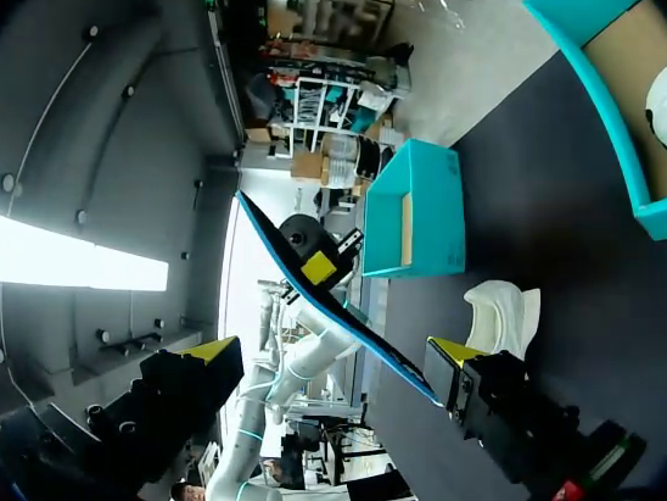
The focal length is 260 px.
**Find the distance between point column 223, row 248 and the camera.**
Roughly 4.758 metres from the viewpoint.

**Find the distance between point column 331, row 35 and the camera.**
Roughly 4.000 metres from the viewpoint.

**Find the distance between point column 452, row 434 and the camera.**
Roughly 0.423 metres from the viewpoint.

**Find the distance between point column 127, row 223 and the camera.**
Roughly 2.485 metres from the viewpoint.

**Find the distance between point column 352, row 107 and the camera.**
Roughly 3.465 metres from the viewpoint.

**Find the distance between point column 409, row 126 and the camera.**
Roughly 2.656 metres from the viewpoint.

